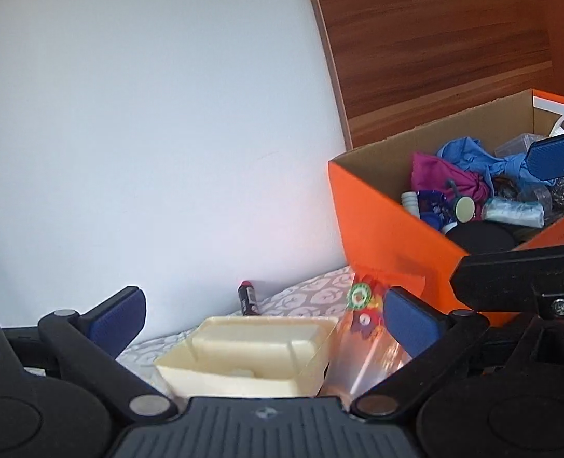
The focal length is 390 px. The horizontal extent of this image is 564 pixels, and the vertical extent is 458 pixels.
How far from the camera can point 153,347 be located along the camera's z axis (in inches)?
12.37

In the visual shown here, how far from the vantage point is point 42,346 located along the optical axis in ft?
0.27

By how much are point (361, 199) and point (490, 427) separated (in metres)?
0.26

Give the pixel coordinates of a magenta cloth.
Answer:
[444, 176]

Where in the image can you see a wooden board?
[418,0]

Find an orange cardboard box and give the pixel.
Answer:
(388, 219)

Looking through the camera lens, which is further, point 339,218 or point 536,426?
point 339,218

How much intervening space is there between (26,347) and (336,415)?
0.248 feet

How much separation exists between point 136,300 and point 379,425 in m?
0.09

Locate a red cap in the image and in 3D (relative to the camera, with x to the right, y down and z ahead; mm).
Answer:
(246, 285), at (-31, 49, 343)

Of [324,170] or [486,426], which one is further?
[324,170]

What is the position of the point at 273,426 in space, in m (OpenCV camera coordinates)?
(-0.001, 0.034, 0.062)

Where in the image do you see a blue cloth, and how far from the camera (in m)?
(470, 156), 0.367 m

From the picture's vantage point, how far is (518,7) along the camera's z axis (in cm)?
34.5

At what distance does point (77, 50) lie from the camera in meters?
0.22

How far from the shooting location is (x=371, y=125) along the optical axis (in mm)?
358

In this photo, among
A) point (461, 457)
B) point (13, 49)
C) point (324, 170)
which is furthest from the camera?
point (324, 170)

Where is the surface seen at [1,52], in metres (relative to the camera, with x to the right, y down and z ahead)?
(-0.184, -0.116, 0.192)

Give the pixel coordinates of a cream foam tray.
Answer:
[255,355]

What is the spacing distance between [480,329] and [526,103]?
0.44 m

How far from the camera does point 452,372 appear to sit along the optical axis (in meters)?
0.08

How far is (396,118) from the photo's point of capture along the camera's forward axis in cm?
36.9

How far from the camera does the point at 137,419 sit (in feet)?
0.20
